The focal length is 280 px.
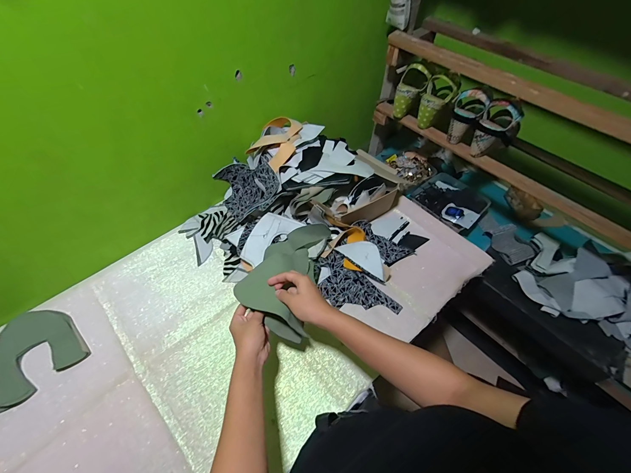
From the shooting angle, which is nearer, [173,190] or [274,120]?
[173,190]

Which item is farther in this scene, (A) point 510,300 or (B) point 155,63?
(A) point 510,300

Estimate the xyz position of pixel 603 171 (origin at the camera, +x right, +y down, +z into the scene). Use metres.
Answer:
(0.821, -0.185, 0.790)

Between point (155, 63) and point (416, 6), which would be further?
point (416, 6)

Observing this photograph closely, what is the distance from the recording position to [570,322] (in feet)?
2.42

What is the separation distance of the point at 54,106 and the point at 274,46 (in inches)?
17.10

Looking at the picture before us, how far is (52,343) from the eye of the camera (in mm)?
569

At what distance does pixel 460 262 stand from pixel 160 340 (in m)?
0.72

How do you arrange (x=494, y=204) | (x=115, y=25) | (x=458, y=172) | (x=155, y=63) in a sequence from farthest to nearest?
(x=458, y=172) → (x=494, y=204) → (x=155, y=63) → (x=115, y=25)

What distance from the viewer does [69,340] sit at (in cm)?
57.6

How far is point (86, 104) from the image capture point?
45.9cm

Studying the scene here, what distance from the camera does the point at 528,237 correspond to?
897 millimetres

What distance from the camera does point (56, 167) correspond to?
489mm

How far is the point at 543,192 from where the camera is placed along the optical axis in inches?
27.16

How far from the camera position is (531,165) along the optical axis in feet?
2.79

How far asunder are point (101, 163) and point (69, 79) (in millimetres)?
148

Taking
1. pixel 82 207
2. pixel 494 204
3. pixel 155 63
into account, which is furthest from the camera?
pixel 494 204

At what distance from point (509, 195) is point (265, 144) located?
892 mm

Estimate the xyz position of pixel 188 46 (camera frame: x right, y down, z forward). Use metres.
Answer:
(-0.232, -0.347, 0.507)

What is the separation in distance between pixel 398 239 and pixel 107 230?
0.70m

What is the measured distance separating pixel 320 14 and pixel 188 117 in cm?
40.9

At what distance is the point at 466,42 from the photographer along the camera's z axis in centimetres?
79.6

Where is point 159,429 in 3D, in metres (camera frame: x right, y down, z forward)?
(-0.282, 0.347, 0.499)
